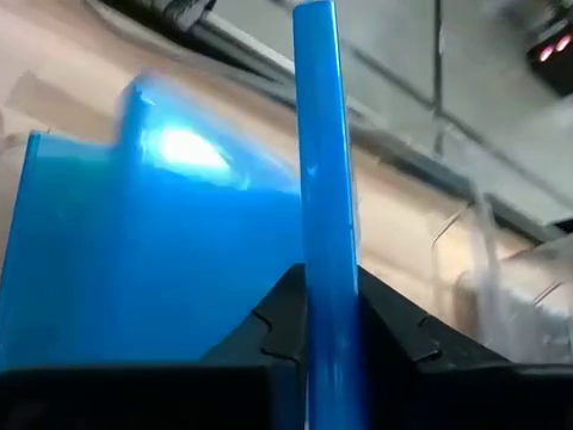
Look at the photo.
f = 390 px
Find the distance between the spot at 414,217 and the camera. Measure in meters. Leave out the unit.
0.36
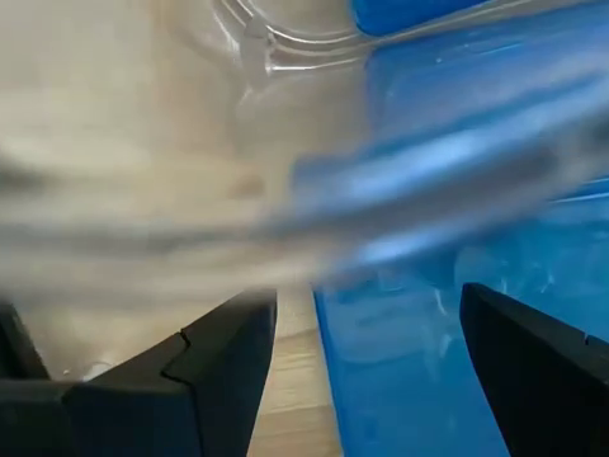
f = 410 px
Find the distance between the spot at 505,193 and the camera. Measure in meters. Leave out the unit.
0.12
